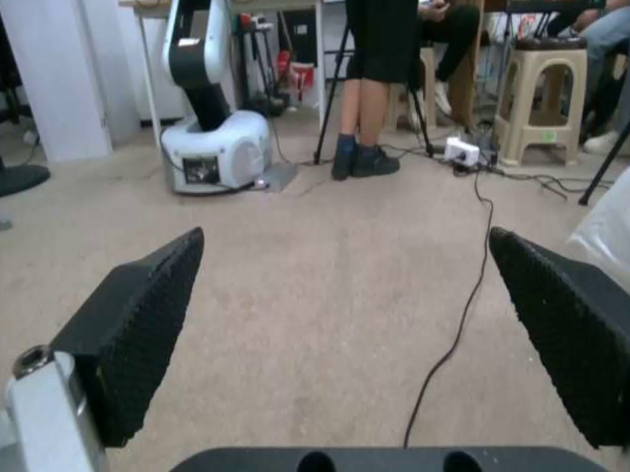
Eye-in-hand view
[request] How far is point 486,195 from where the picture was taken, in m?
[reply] 1.44 meters
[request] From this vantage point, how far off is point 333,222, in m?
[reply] 1.34 meters
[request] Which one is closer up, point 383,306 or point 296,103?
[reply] Point 383,306
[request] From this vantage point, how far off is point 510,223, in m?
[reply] 1.24 meters
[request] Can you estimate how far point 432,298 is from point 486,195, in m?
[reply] 0.70 meters
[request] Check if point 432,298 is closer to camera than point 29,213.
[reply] Yes
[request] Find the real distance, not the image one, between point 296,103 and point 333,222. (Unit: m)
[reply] 1.94 meters
